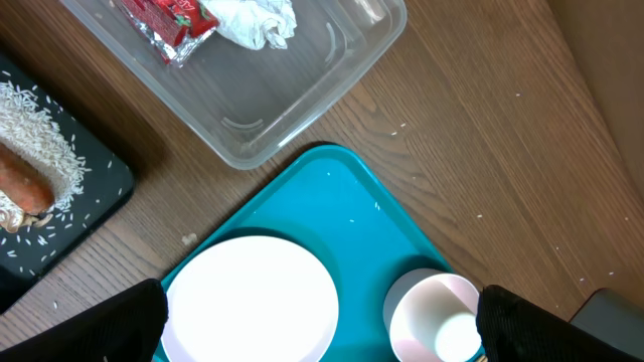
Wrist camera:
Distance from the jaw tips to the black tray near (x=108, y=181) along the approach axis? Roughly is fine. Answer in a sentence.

That'd be 21 centimetres.

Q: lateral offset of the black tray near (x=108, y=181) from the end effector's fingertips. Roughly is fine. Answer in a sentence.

My estimate is 20 centimetres to the left.

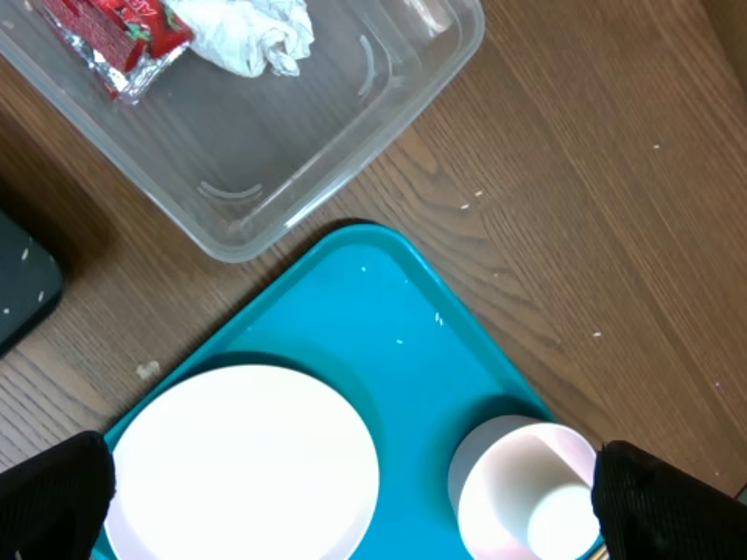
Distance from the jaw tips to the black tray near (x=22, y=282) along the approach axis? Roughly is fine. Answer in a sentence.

That'd be 20 centimetres.

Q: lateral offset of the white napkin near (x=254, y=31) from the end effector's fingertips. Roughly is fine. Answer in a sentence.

My estimate is 6 centimetres to the left.

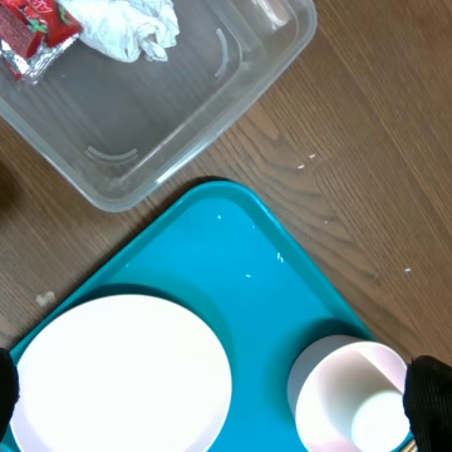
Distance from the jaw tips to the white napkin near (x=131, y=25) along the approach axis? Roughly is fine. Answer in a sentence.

That'd be 24 centimetres.

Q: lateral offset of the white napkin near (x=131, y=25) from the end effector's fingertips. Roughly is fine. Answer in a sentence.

My estimate is 6 centimetres to the left.

